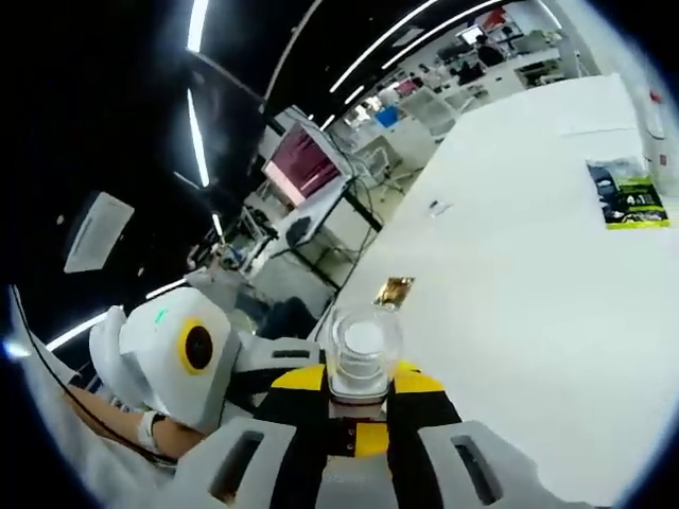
Prompt: Compare the depth of point (250, 368) and point (444, 278); which is closer to the camera?
Response: point (250, 368)

Prompt: Compare the depth of point (393, 185) and point (348, 456); which is closer to the camera?
Response: point (348, 456)

Prompt: Compare the depth of point (257, 136) and point (511, 217); which is closer to the camera?
Response: point (511, 217)

Prompt: Range to point (427, 431)? I need it in centimeters. Just the number.
Response: 5.2

Prompt: What is the true 3D distance from point (250, 368) to point (427, 431)? I need it in centimeters. Just the number.
Response: 11.5

Prompt: What's the straight distance from point (393, 185) over to point (257, 136)? I need it in centimeters. Just the number.
Response: 245.8

